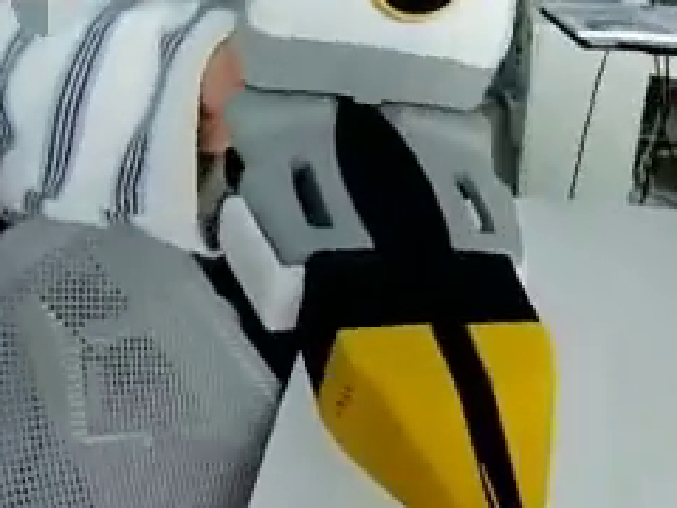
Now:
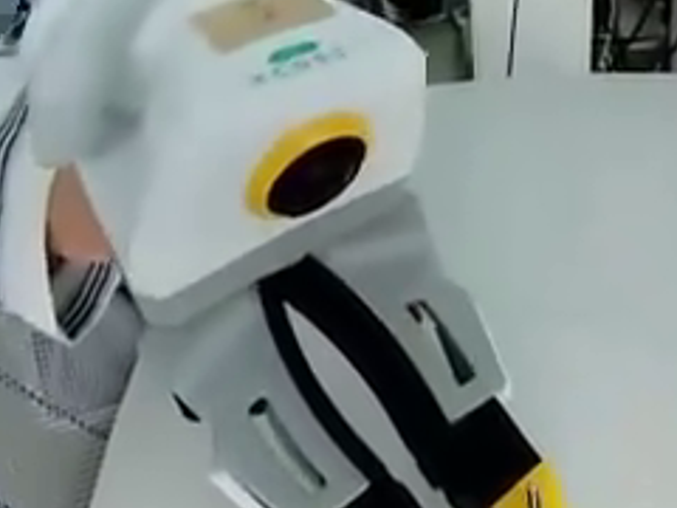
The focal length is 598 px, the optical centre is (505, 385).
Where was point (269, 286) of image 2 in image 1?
moved
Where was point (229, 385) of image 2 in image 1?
moved
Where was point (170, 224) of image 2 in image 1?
moved
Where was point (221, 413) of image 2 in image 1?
moved
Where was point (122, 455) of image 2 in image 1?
out of view
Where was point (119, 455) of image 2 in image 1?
out of view
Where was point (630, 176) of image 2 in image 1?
out of view
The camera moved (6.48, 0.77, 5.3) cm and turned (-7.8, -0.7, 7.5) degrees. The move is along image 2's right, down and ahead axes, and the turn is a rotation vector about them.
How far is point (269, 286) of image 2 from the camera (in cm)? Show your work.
In image 1: it moved, so can't triangulate
Estimated depth ≈ 13.8 cm
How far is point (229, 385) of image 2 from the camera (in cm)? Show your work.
In image 1: it moved, so can't triangulate
Estimated depth ≈ 13.0 cm
